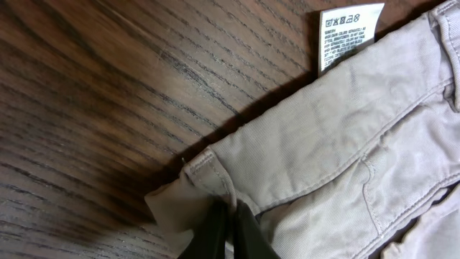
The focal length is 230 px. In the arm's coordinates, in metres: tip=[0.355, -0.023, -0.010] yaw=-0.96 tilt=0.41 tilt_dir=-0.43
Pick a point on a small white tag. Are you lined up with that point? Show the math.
Small white tag: at (348, 22)
Going straight down, the gripper lands at: (227, 210)
Offset right in the picture ~ 0.050 m
Offset up in the picture ~ 0.075 m
Picture right, in the arm's axes = (cos(yaw), sin(yaw)) = (cos(-0.96), sin(-0.96)) = (0.574, -0.819)
Picture up, in the arm's axes = (-sin(yaw), cos(yaw)) = (0.819, 0.574)
Move = offset right * picture right + offset up * picture up = 0.050 * (0.574, -0.819) + 0.075 * (0.819, 0.574) = (0.090, 0.002) m
New position = tip + move = (0.355, -0.023) + (0.090, 0.002) = (0.445, -0.021) m
Distance to move = sqrt(0.090**2 + 0.002**2) = 0.090 m
Lined up (within 0.02 m)? 0.090 >= 0.02, so no
